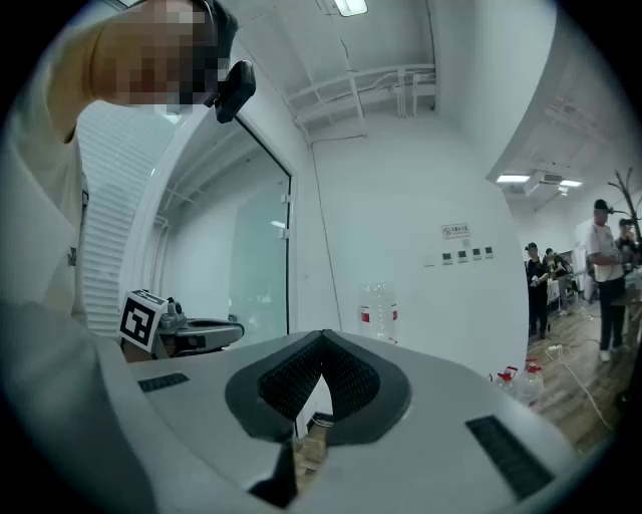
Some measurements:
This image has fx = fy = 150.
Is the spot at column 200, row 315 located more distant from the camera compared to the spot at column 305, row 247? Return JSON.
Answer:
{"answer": true}
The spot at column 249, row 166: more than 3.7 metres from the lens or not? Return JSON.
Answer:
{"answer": false}
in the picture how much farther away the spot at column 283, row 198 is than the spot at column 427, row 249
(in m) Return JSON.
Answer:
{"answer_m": 0.23}
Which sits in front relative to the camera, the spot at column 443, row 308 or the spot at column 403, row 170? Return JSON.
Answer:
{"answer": "spot at column 443, row 308"}
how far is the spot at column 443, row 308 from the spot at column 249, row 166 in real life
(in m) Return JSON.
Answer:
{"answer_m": 2.93}
